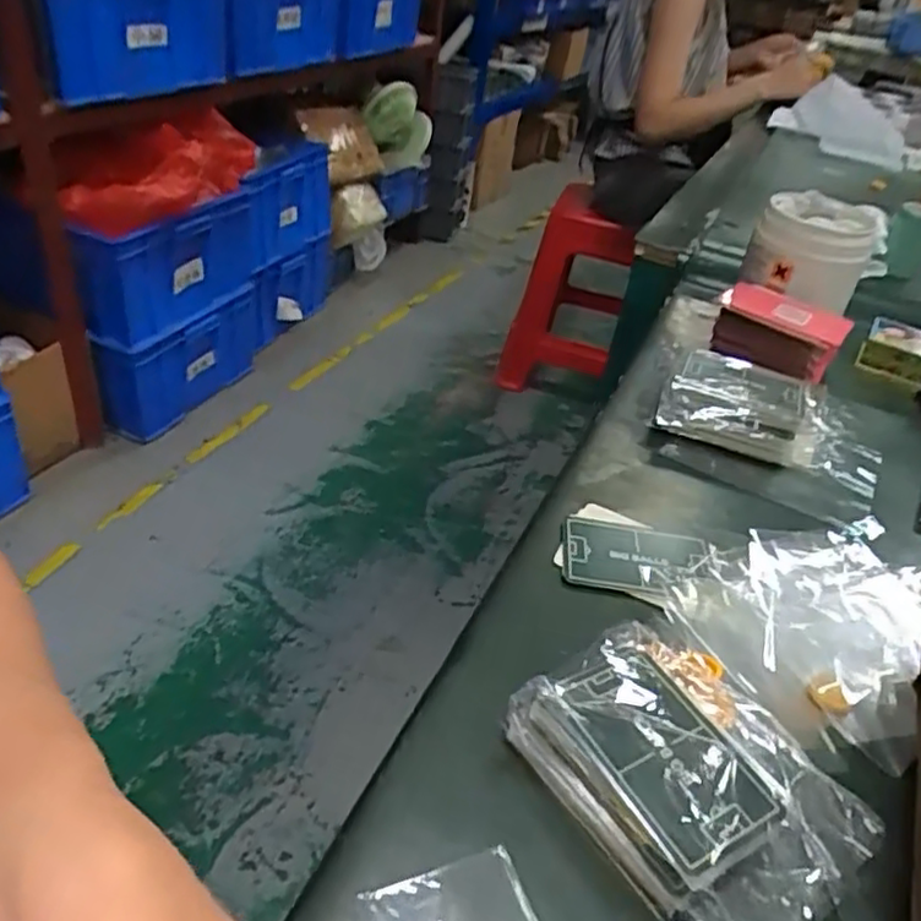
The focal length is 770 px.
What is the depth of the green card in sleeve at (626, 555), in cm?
42.3
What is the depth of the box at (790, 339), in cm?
62.1
